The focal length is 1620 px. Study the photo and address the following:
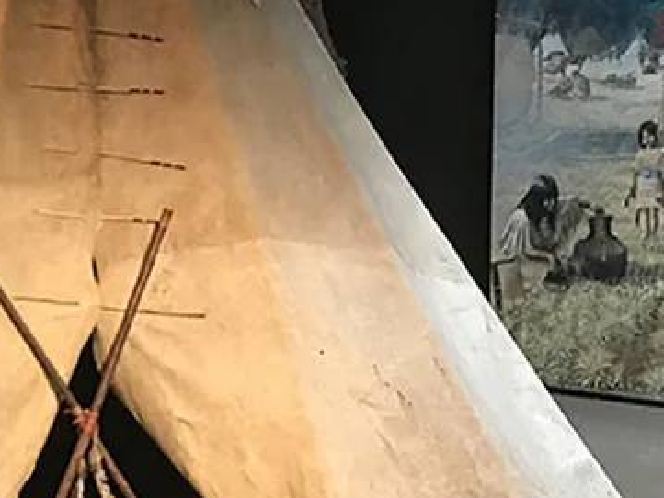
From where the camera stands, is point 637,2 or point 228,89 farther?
point 637,2

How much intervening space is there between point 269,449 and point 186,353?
0.27 metres

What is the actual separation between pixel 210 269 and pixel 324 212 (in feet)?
1.06

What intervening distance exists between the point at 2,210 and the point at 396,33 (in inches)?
155

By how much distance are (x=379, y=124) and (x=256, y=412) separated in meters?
3.89

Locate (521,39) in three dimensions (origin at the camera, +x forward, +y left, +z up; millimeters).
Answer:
(6911, -793, 881)

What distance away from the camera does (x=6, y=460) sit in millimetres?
3202

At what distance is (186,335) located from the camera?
338 cm

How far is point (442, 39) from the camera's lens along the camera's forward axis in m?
7.04

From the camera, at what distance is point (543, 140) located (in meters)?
6.90

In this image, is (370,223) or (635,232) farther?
(635,232)

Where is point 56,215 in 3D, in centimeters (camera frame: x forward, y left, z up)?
(341, 59, 7)

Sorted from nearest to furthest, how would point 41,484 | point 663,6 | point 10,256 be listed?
point 10,256 → point 41,484 → point 663,6

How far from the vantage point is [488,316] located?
159 inches

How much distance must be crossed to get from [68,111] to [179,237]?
1.24 ft

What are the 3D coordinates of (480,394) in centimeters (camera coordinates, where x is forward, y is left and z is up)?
(367, -33, -33)

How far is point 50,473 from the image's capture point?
13.8 ft

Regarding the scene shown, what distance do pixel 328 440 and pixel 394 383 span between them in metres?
0.25

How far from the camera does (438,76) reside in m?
7.06

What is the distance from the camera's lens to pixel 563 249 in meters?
6.91

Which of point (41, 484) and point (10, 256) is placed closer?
point (10, 256)

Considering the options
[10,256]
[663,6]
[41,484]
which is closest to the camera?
[10,256]

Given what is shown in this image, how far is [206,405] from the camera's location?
11.0 feet
